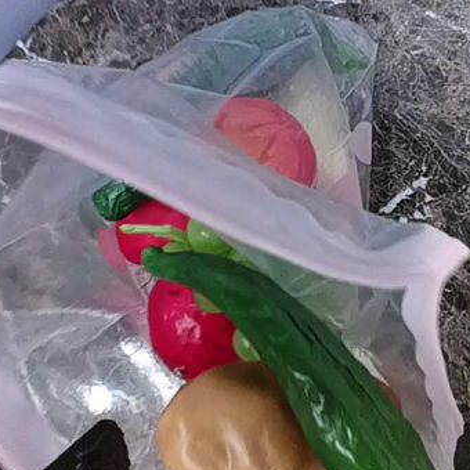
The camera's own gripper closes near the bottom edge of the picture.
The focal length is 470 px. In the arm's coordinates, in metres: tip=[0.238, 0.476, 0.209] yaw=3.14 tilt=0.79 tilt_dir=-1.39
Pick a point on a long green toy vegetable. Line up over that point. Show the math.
Long green toy vegetable: at (372, 452)
Going straight down, the gripper lands at: (311, 433)
Offset right in the picture ~ 0.016 m
Offset up in the picture ~ -0.006 m
Picture right, in the arm's axes = (cos(yaw), sin(yaw)) = (cos(3.14), sin(3.14)) = (-1.000, 0.002)
Picture up, in the arm's axes = (-sin(yaw), cos(yaw)) = (-0.002, -1.000)
Move = offset right * picture right + offset up * picture up = 0.016 * (-1.000, 0.002) + (-0.006) * (-0.002, -1.000) = (-0.016, 0.006) m
Target = tip + move = (0.238, 0.476) + (-0.016, 0.006) = (0.222, 0.482) m
Distance to move = sqrt((-0.016)**2 + 0.006**2) = 0.017 m
Lined up before moving (within 0.02 m)? 0.017 < 0.02, so yes
